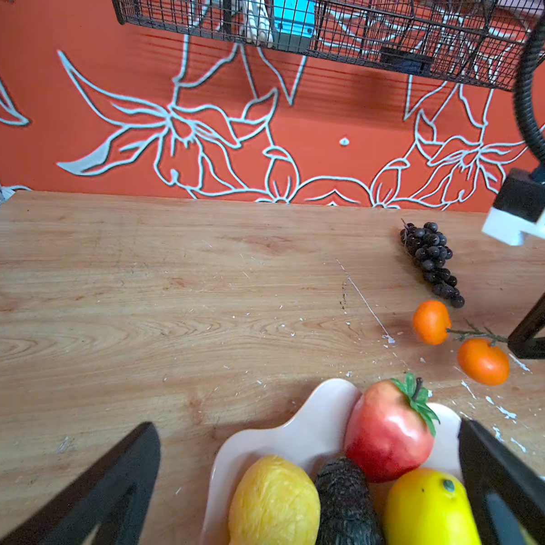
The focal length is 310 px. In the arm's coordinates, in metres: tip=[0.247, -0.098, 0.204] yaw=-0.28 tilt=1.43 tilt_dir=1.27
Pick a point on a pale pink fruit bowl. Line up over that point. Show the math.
Pale pink fruit bowl: pixel (307, 439)
Where the gripper would land: below the picture
Error right in the picture ≈ 0.027 m
Error up in the picture ≈ 0.081 m
Picture right, in the arm's axes = (cos(yaw), sin(yaw)) = (cos(-0.28), sin(-0.28)) = (0.961, -0.276)
Picture up, in the arm's axes = (-sin(yaw), cos(yaw)) = (0.276, 0.961)
Move = error right × picture right + error up × picture up = 0.027 × (0.961, -0.276) + 0.081 × (0.276, 0.961) = (0.048, 0.070) m
New position = tip + move = (0.247, -0.098) + (0.048, 0.070) = (0.295, -0.028) m
Distance to move = √(0.048² + 0.070²) = 0.085 m
Lined up already (within 0.02 m)? 0.085 ≥ 0.02, so no
